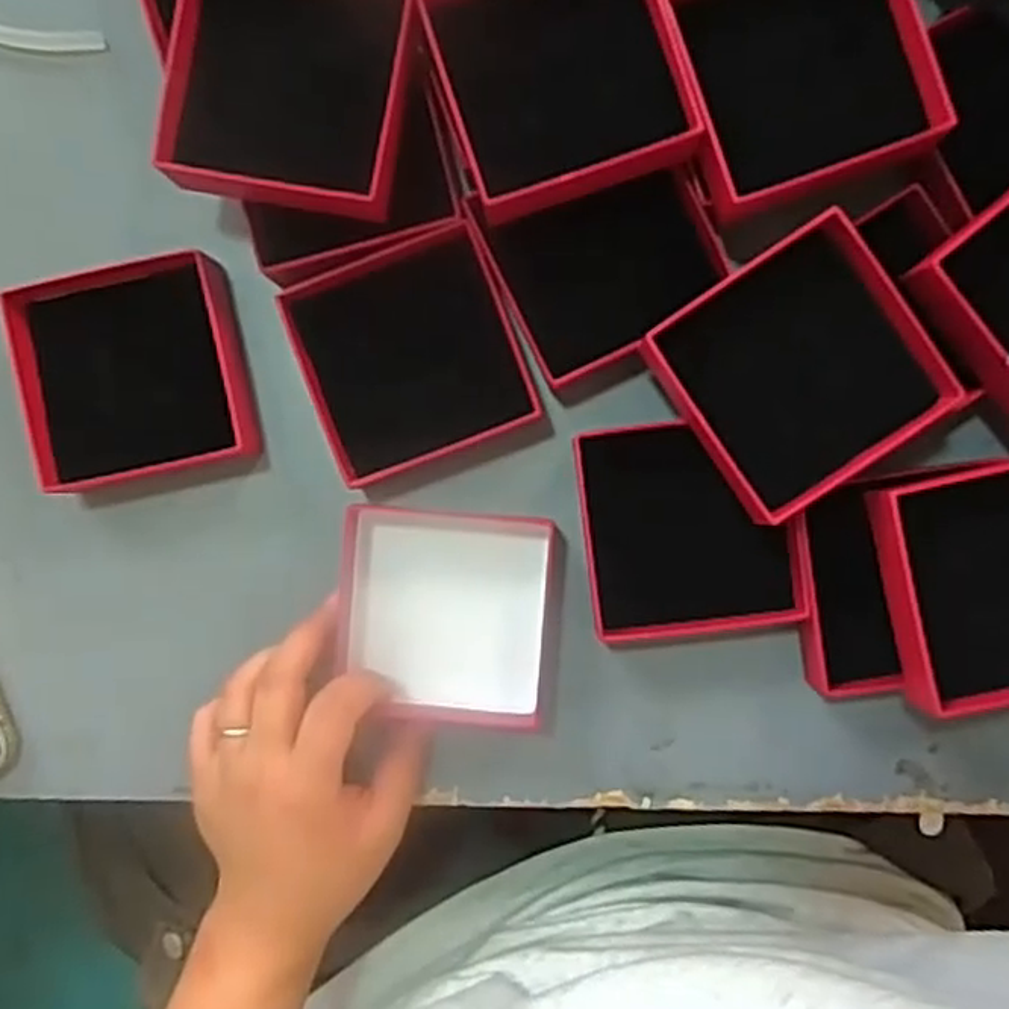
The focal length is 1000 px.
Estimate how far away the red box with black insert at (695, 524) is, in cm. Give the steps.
Edges: (672, 423), (701, 637)
Actual size ≈ 9.1 cm
Apparent size = √((701 - 672)² + (637 - 423)²) = 216 px
Distance = focal length × actual size / apparent size = 1000 × 9.1 / 216 = 42.1 cm
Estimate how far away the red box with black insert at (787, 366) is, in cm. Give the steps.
Edges: (698, 440), (905, 301)
Actual size ≈ 9.6 cm
Apparent size = √((905 - 698)² + (440 - 301)²) = 249 px
Distance = focal length × actual size / apparent size = 1000 × 9.6 / 249 = 38.6 cm
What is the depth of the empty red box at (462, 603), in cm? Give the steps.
Edges: (449, 514), (449, 722)
Actual size ≈ 9.2 cm
Apparent size = 722 - 514 = 208 px
Distance = focal length × actual size / apparent size = 1000 × 9.2 / 208 = 44.2 cm
